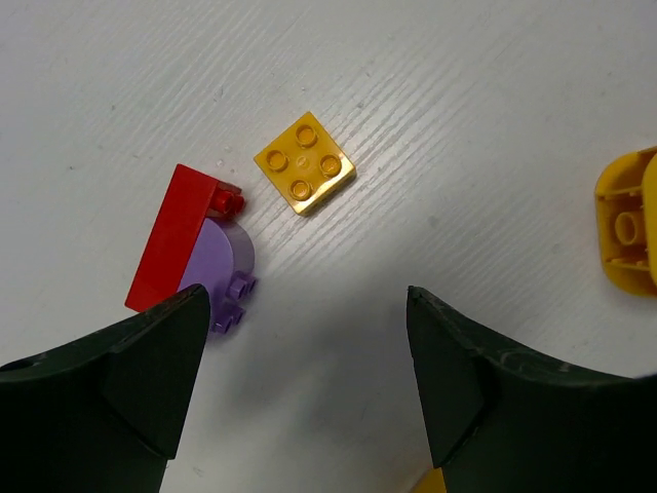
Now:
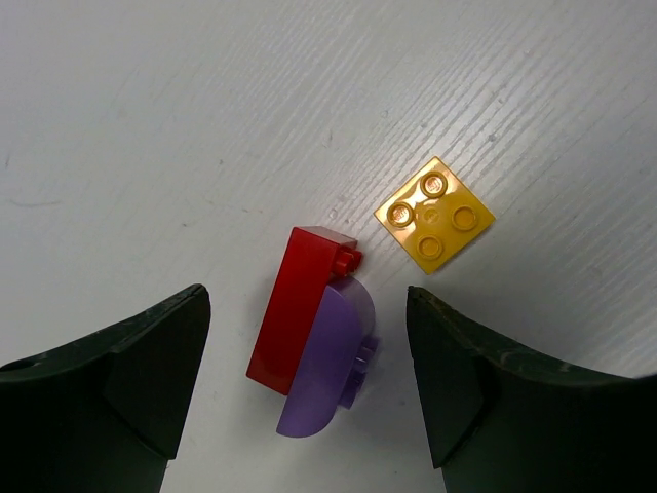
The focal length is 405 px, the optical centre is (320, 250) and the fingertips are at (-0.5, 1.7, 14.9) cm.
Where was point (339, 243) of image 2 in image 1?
[219, 180]
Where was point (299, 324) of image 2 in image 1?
[178, 254]
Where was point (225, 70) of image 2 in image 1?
[122, 18]
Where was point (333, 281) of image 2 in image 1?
[213, 219]
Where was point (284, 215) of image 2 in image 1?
[173, 161]
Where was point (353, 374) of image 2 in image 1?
[228, 305]
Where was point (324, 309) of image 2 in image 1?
[203, 242]
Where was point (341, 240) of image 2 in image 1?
[223, 180]
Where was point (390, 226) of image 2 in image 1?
[268, 170]
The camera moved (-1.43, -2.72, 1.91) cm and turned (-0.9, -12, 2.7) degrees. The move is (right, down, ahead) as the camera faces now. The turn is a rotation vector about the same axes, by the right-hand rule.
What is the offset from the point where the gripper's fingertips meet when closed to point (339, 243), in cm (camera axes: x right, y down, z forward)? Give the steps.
Same point in image 1: (219, 180)
Lens distortion: small
Without the rotation = (219, 180) rotated by (0.9, 12, -2.7) degrees = (302, 178)
Disparity in y = 178 - 243 = -65 px
Pixels from centre = 178 - 250 = -72 px
Depth = (focal length * move down - pixels from centre * move ahead) / disparity = (405 * (-2.72) - (-72) * 1.91) / (-65) = (-1101.6 - (-137.52)) / (-65) = -964.08 / (-65) = 14.8 cm
Right of the camera = (x - centre x) * depth / focal length = (339 - 320) * 14.8 / 405 = 0.7 cm
Down from the camera = (y - centre y) * depth / focal length = (243 - 250) * 14.8 / 405 = -0.3 cm
From the fingertips = (right, down, depth) - fingertips = (0.7, -0.3, 14.8) - (-0.5, 1.7, 14.9) = (1.2, -2.0, -0.1) cm
Would closing now pinch that exact spot? maybe
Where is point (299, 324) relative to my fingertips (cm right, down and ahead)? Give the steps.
Same point in image 1: (178, 254)
Lens distortion: small
Without the rotation = (178, 254) rotated by (0.9, 12, -2.7) degrees = (268, 252)
Disparity in y = 252 - 324 = -72 px
Pixels from centre = 252 - 250 = 2 px
Depth = (focal length * move down - pixels from centre * move ahead) / disparity = (405 * (-2.72) - 2 * 1.91) / (-72) = (-1101.6 - 3.82) / (-72) = -1105.42 / (-72) = 15.4 cm
Right of the camera = (x - centre x) * depth / focal length = (299 - 320) * 15.4 / 405 = -0.8 cm
Down from the camera = (y - centre y) * depth / focal length = (324 - 250) * 15.4 / 405 = 2.8 cm
From the fingertips = (right, down, depth) - fingertips = (-0.8, 2.8, 15.4) - (-0.5, 1.7, 14.9) = (-0.3, 1.1, 0.5) cm
Would closing now pinch that exact spot? yes
